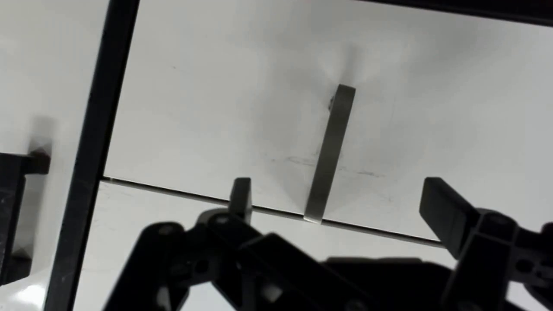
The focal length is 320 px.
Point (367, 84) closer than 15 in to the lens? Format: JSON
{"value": true}

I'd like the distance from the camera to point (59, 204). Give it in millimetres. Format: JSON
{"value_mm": 237}

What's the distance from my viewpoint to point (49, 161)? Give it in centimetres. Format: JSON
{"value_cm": 24.0}

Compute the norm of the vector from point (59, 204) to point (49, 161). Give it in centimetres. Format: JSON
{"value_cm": 3.4}

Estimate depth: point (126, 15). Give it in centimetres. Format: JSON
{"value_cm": 24.5}

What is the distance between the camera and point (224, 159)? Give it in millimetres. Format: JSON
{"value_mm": 235}

